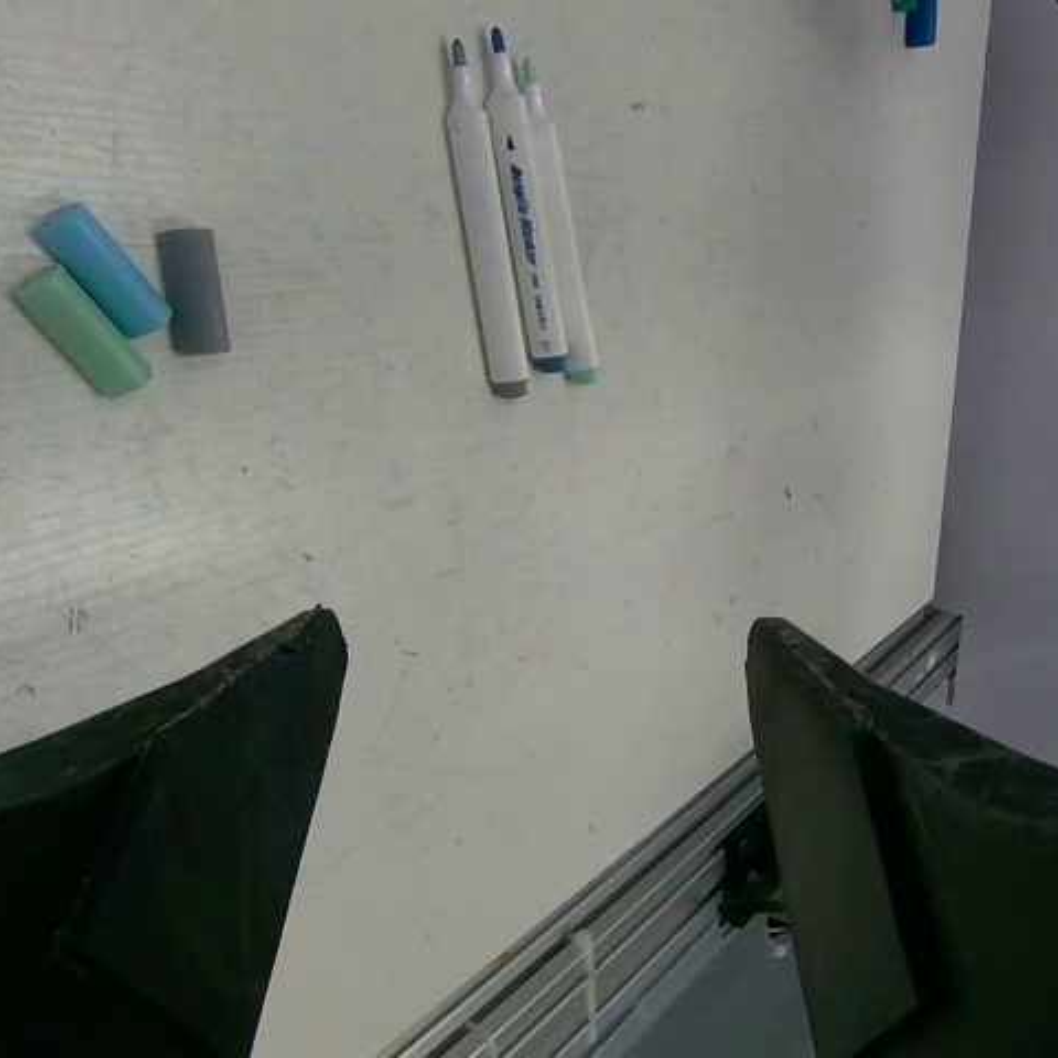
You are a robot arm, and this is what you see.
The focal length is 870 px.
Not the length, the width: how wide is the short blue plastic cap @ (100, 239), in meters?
0.012 m

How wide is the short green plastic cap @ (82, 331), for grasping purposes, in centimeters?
About 1.4 cm.

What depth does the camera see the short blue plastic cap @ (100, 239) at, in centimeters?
Somewhere near 19.4 cm.

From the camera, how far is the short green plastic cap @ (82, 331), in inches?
Around 7.7 in.

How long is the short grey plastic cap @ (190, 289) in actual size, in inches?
1.2 in or so.

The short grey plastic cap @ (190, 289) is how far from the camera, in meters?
Depth: 0.214 m.

